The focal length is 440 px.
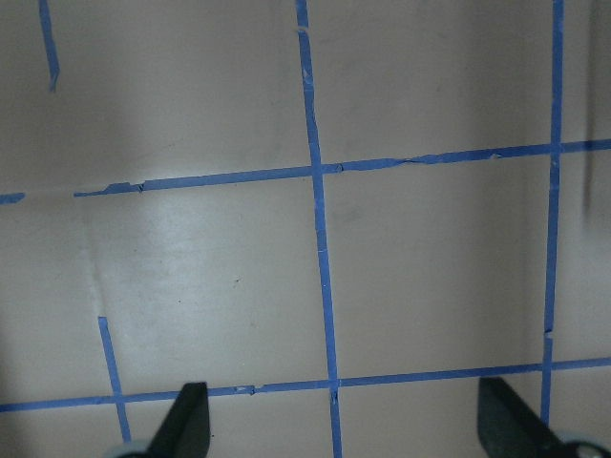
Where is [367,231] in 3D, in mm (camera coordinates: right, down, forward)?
(62, 2, 463)

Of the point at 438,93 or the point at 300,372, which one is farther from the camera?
the point at 300,372

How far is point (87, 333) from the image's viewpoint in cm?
49.1

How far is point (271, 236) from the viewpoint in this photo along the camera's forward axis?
465mm

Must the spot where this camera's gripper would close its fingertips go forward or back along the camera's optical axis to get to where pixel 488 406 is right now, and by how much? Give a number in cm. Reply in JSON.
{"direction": "back", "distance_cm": 2.4}

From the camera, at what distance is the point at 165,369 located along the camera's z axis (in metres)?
0.50

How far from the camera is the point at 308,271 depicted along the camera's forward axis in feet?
1.55

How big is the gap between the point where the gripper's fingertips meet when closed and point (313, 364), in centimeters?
35.0

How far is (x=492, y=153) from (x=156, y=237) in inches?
13.94

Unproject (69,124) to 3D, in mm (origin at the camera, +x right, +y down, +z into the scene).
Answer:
(-237, -104, 440)

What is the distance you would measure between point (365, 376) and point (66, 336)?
0.34 metres

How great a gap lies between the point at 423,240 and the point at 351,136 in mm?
132

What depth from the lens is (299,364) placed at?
1.634ft

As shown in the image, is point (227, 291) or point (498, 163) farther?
point (227, 291)

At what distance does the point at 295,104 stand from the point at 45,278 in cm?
32.5

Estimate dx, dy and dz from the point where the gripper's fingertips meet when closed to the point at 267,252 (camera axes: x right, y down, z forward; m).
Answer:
(-0.054, -0.033, 0.309)

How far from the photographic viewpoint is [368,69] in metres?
0.43

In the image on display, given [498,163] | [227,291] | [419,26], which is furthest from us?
[227,291]

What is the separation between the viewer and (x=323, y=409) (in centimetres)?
51.1

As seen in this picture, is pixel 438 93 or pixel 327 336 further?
pixel 327 336

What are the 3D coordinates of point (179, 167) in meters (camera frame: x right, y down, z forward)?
(-0.130, -0.062, 0.450)

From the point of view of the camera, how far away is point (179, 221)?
1.516 feet

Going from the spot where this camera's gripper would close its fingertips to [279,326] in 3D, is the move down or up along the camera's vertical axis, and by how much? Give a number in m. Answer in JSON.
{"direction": "down", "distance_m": 0.050}

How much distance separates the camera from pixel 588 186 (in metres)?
0.45

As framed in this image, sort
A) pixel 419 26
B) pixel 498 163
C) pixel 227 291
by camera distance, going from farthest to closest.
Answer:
pixel 227 291
pixel 498 163
pixel 419 26

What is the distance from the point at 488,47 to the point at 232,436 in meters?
0.50

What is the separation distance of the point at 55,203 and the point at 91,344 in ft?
0.53
